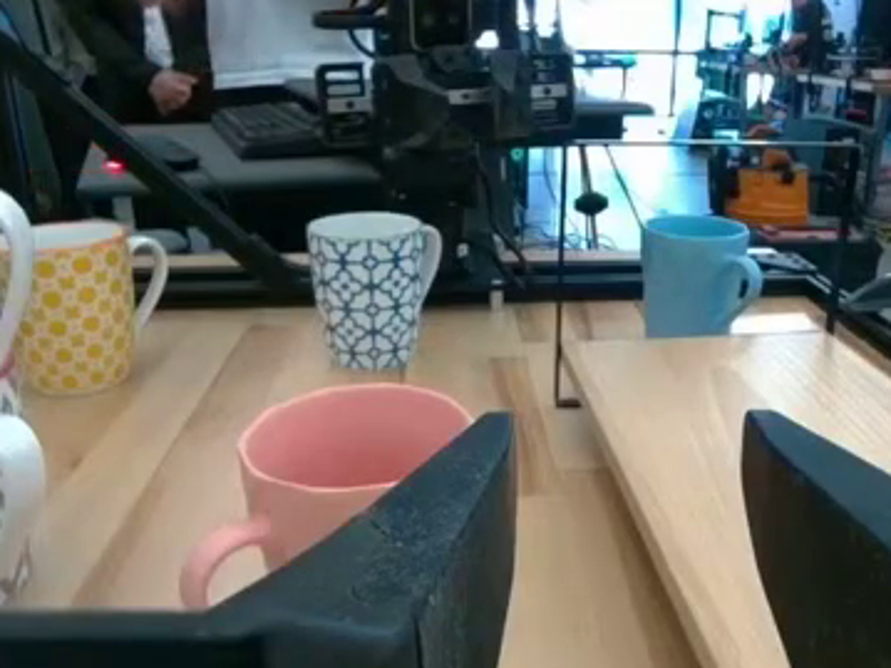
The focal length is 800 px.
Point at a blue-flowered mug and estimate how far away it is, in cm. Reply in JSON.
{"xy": [373, 249], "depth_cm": 56.1}
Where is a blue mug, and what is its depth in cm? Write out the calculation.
Pixel: (703, 276)
Edges: (643, 278), (759, 271)
Apparent size = sqrt((759 - 643)**2 + (278 - 271)**2) = 116 px
True size ~ 9.5 cm
Distance from the camera = focal length * true size / apparent size = 800 * 9.5 / 116 = 65.5 cm
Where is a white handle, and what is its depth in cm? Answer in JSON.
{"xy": [147, 244], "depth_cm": 59.0}
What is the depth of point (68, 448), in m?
0.48
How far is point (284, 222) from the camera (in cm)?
101.2
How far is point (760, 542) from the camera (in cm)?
9.8
